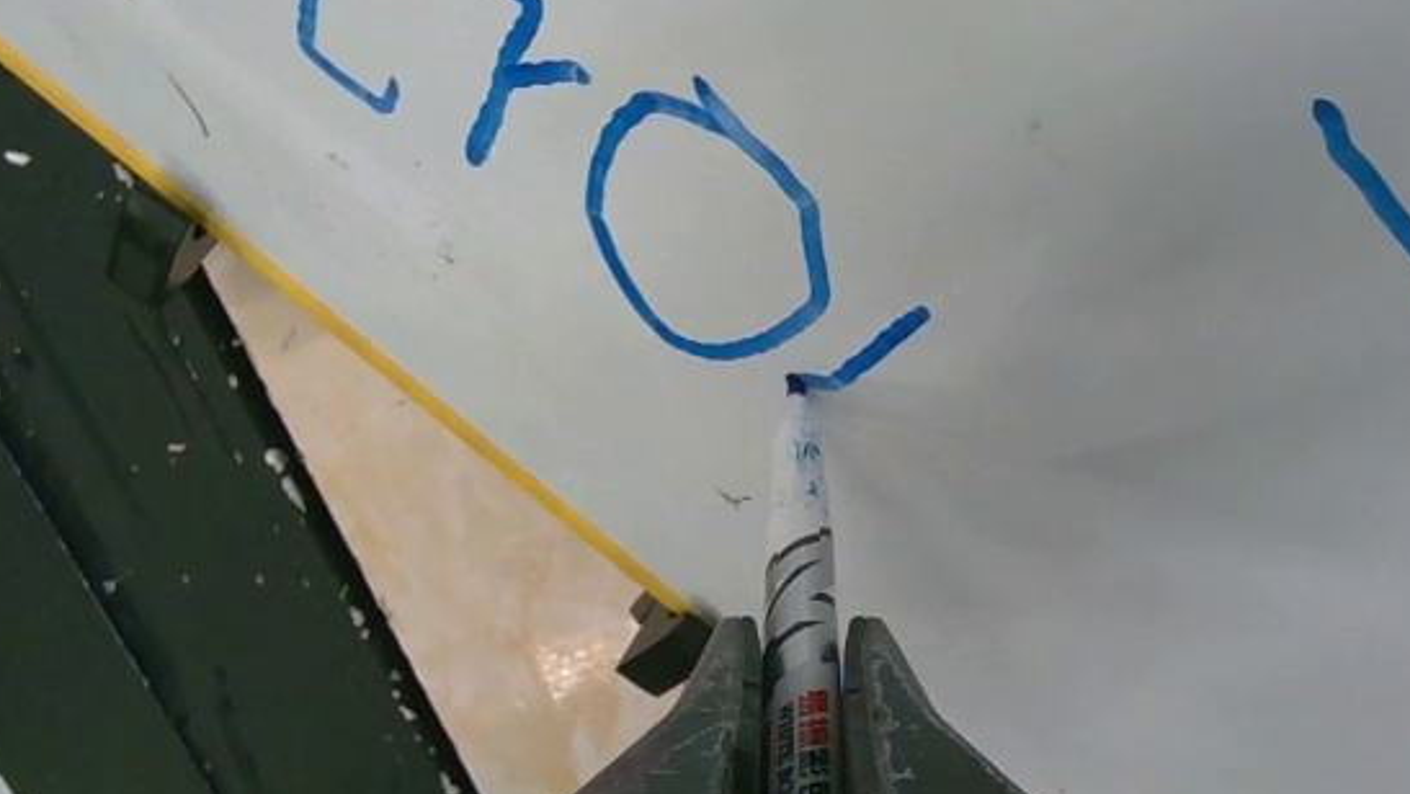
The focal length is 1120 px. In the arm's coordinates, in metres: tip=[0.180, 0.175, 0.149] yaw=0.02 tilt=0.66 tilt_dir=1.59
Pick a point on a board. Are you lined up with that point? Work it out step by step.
Board: pixel (1333, 197)
Spot straight below the gripper: (824, 528)
Error right in the picture ~ 0.060 m
Error up in the picture ~ 0.058 m
Picture right, in the arm's axes = (cos(yaw), sin(yaw)) = (cos(0.02), sin(0.02)) = (1.000, 0.020)
Picture up, in the arm's axes = (-sin(yaw), cos(yaw)) = (-0.020, 1.000)
Move = error right * picture right + error up * picture up = 0.060 * (1.000, 0.020) + 0.058 * (-0.020, 1.000) = (0.059, 0.059) m
Goal = tip + move = (0.180, 0.175) + (0.059, 0.059) = (0.239, 0.234) m
Distance to move = sqrt(0.059**2 + 0.059**2) = 0.083 m
Lined up (within 0.02 m)? 0.083 >= 0.02, so no
